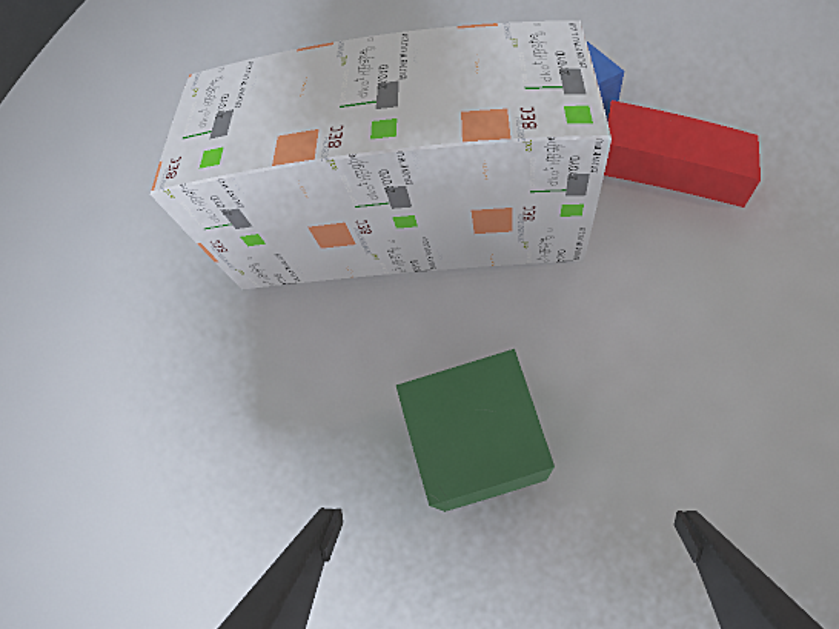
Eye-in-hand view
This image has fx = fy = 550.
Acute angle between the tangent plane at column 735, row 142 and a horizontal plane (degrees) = 0
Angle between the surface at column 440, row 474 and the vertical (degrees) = 90
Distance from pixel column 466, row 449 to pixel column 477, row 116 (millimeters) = 109
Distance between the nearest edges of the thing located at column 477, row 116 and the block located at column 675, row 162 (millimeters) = 14
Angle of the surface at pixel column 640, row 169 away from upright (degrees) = 0
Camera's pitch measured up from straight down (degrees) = 25
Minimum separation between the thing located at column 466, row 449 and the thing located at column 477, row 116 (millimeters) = 54
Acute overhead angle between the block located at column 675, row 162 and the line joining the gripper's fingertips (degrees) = 12
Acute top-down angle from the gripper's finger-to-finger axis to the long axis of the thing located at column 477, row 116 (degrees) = 4
